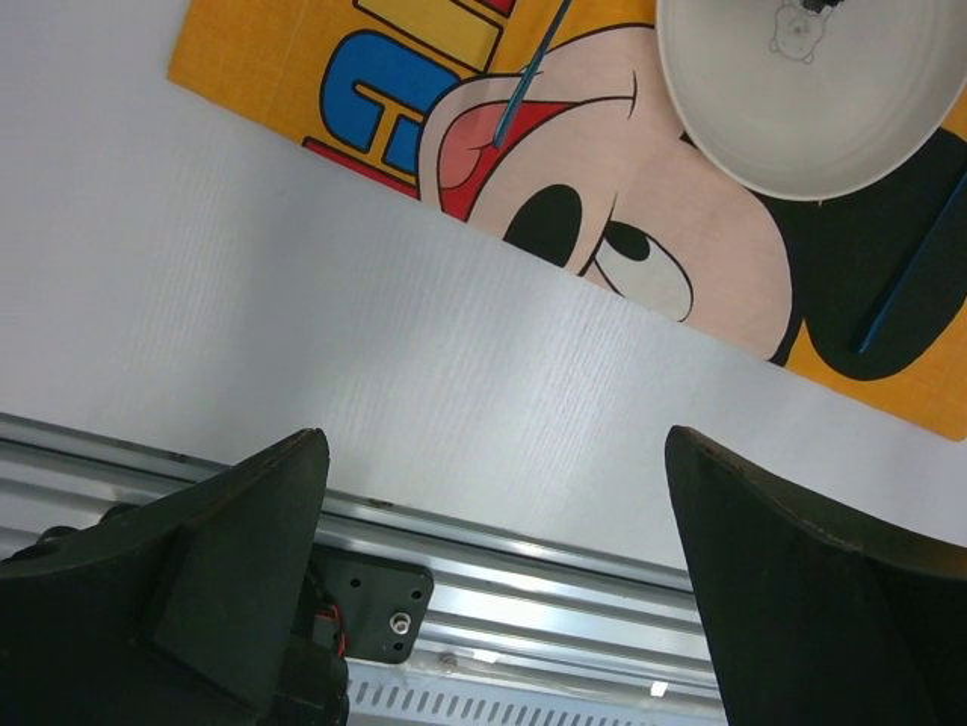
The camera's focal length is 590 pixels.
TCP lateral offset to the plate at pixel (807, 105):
0.18 m right
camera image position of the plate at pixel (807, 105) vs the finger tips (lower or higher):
higher
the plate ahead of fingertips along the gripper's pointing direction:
0.26 m
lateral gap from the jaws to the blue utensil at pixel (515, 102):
0.01 m right
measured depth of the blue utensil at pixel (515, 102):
0.32 m
